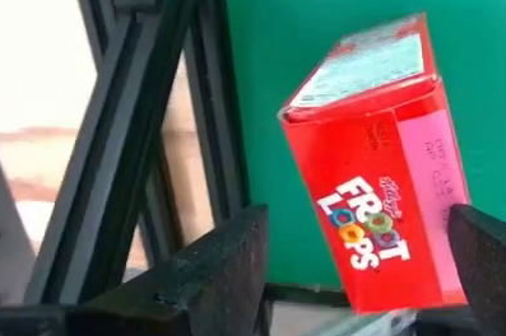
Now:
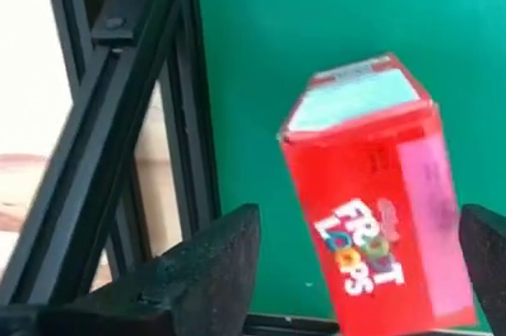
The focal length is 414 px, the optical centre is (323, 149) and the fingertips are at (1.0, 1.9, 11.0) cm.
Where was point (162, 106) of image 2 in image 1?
[187, 75]
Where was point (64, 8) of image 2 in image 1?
out of view
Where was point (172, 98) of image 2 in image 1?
[197, 67]
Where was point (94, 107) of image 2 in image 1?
[119, 81]
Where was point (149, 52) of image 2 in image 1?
[172, 20]
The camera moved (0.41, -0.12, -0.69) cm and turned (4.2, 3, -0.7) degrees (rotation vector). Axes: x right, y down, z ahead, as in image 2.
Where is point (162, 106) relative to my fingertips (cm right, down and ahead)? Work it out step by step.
Same point in image 1: (187, 75)
Lens distortion: small
With the camera's turn undone = (187, 75) rotated by (-4.2, -3, 0.7) degrees = (165, 103)
Shift in x = 165 - 162 = 3 px, too small to triangulate
Depth ≈ 23.1 cm
Right of the camera = (x - centre x) × depth / focal length = (162 - 323) × 23.1 / 414 = -9.0 cm
Down from the camera = (y - centre y) × depth / focal length = (106 - 149) × 23.1 / 414 = -2.4 cm
Offset = (right, down, depth) - fingertips = (-9.0, -2.4, 23.1) - (1.0, 1.9, 11.0) = (-10.0, -4.3, 12.1) cm
Would the fingertips close on that exact spot? no
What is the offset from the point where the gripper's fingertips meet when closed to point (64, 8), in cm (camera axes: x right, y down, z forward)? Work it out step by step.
Same point in image 1: out of view, so can't triangulate
Depth ≈ 21.2 cm
Right of the camera ≈ -13.4 cm
Down from the camera ≈ -7.3 cm
Offset = (right, down, depth) - fingertips = (-13.4, -7.3, 21.2) - (1.0, 1.9, 11.0) = (-14.4, -9.2, 10.2) cm
Would the fingertips close on that exact spot? no
